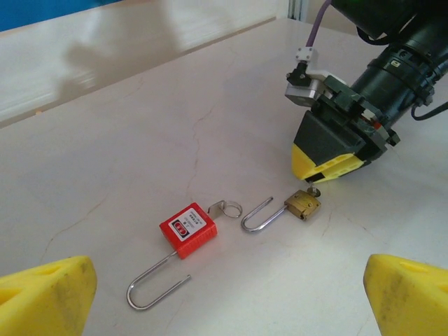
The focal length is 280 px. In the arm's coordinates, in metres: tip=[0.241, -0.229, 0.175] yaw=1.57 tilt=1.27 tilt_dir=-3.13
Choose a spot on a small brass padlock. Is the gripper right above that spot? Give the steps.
Small brass padlock: pixel (302, 204)
Going straight down, the gripper lands: below the picture
Offset right in the picture ≈ 0.071 m
Offset up in the picture ≈ 0.143 m
Picture right, in the arm's axes = (cos(yaw), sin(yaw)) = (cos(1.57), sin(1.57)) = (0.001, 1.000)
Picture up, in the arm's axes = (-sin(yaw), cos(yaw)) = (-1.000, 0.001)
Move = offset right * picture right + offset up * picture up = 0.071 * (0.001, 1.000) + 0.143 * (-1.000, 0.001) = (-0.143, 0.071) m
Target = tip + move = (0.241, -0.229) + (-0.143, 0.071) = (0.098, -0.158) m
Length of the move = sqrt((-0.143)^2 + 0.071^2) = 0.160 m
Lined up (within 0.02 m)? 0.160 >= 0.02, so no
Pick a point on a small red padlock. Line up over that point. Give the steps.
Small red padlock: pixel (187, 230)
Going straight down, the gripper lands: below the picture
Offset right in the picture ≈ -0.047 m
Offset up in the picture ≈ 0.112 m
Picture right, in the arm's axes = (cos(yaw), sin(yaw)) = (cos(1.57), sin(1.57)) = (0.001, 1.000)
Picture up, in the arm's axes = (-sin(yaw), cos(yaw)) = (-1.000, 0.001)
Move = offset right * picture right + offset up * picture up = -0.047 * (0.001, 1.000) + 0.112 * (-1.000, 0.001) = (-0.112, -0.047) m
Target = tip + move = (0.241, -0.229) + (-0.112, -0.047) = (0.129, -0.276) m
Length of the move = sqrt((-0.112)^2 + (-0.047)^2) = 0.121 m
Already lined up (within 0.02 m)? 0.121 >= 0.02, so no
